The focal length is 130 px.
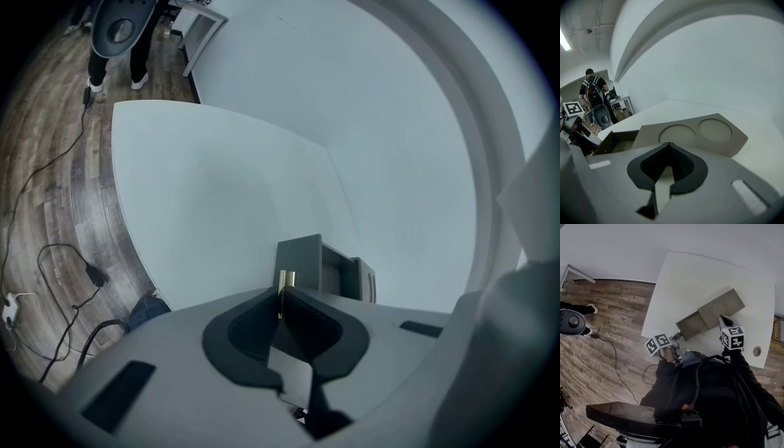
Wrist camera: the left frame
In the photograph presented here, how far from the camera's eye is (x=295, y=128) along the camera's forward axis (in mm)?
487

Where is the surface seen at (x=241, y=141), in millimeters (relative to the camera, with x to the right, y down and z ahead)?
(-51, -107, 153)

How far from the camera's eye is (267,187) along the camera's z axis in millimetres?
173

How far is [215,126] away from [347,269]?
0.933 feet

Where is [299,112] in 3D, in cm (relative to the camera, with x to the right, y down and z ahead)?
(7.7, -45.3, 44.1)

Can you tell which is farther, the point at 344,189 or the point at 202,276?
the point at 344,189

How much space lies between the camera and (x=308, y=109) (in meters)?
0.441

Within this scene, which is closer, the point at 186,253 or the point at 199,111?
the point at 186,253

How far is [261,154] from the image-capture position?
0.580 feet

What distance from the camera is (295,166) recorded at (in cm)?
24.7

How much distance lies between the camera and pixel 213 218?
109mm

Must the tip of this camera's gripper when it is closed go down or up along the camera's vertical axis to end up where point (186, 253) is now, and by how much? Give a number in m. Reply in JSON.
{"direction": "up", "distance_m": 0.030}

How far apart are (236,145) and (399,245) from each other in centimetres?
66.0

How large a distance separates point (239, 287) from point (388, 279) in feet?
2.377

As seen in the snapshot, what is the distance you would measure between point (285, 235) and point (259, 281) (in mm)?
70

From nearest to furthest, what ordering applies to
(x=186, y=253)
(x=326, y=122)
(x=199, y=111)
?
1. (x=186, y=253)
2. (x=199, y=111)
3. (x=326, y=122)

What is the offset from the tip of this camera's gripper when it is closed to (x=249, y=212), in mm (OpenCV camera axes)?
(-41, -66, 30)

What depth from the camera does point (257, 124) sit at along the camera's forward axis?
0.186 metres

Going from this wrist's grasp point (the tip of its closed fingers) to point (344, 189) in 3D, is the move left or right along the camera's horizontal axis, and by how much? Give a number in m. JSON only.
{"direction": "right", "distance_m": 0.253}

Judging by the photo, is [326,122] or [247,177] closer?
[247,177]

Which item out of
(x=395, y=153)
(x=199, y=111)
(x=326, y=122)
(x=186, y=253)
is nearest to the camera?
(x=186, y=253)

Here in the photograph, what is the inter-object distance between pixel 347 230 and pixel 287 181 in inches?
12.23

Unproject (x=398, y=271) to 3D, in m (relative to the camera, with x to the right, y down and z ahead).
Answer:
(0.550, 0.225, 0.475)

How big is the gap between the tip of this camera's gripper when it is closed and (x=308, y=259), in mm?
28

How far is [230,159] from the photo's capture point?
0.444 feet

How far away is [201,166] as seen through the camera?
0.354ft
